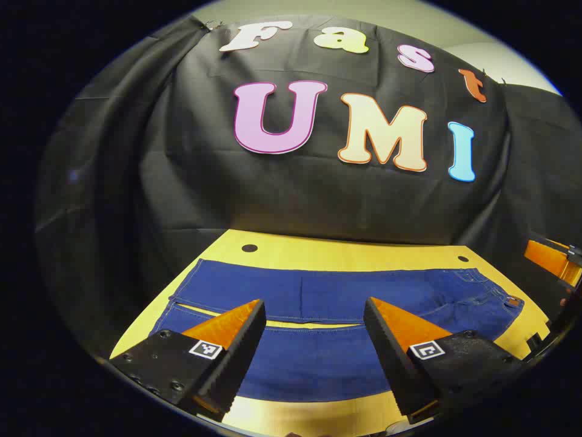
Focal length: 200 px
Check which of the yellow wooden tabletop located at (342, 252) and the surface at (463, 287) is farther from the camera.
the yellow wooden tabletop located at (342, 252)
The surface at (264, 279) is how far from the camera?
44.9 centimetres
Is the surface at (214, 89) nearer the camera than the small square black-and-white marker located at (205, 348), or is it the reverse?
the small square black-and-white marker located at (205, 348)
